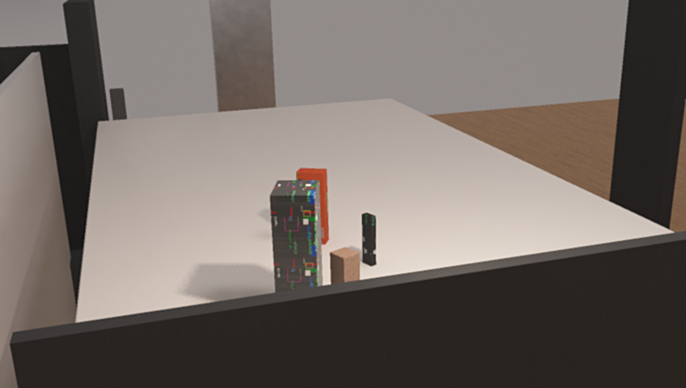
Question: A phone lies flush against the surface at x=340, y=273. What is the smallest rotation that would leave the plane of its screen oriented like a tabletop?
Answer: 90 deg

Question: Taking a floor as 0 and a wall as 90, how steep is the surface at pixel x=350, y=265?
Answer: 90 deg

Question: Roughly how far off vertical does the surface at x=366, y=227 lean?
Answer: 0 deg

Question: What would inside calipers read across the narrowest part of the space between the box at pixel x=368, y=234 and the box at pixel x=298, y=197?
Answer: 4.5 in

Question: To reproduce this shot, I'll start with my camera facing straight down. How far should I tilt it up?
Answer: 72 deg

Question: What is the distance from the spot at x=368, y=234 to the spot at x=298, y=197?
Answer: 8.5 in

